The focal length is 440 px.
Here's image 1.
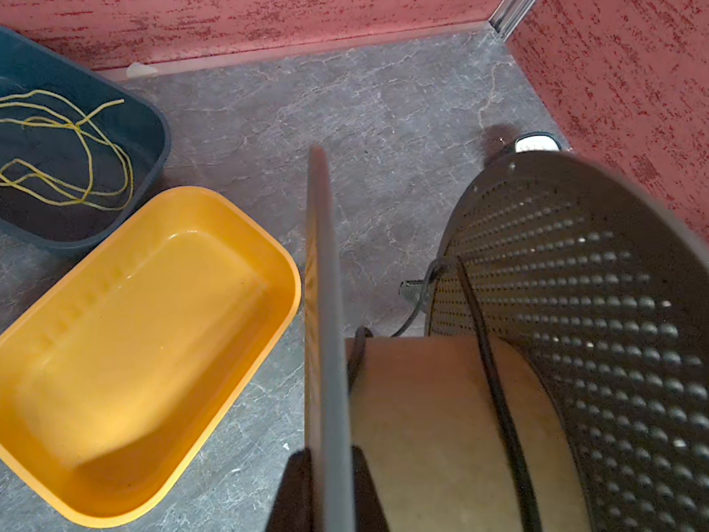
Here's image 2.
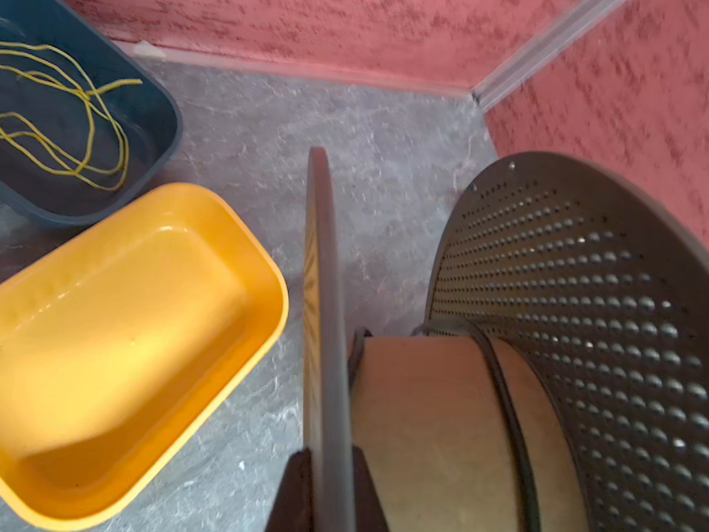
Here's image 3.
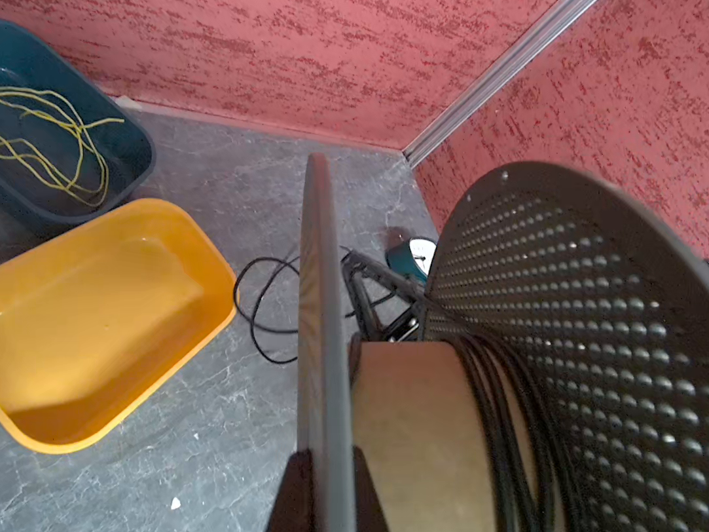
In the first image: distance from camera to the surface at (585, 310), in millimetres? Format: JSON {"answer_mm": 107}
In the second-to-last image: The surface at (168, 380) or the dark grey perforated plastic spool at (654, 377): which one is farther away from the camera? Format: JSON {"answer": "surface at (168, 380)"}
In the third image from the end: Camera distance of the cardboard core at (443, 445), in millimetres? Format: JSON {"answer_mm": 110}
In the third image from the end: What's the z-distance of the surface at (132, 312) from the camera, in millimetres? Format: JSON {"answer_mm": 408}
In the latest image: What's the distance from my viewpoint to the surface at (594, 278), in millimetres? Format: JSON {"answer_mm": 107}
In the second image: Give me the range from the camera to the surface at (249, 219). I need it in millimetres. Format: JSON {"answer_mm": 491}
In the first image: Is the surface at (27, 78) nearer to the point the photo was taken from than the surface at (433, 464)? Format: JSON {"answer": false}
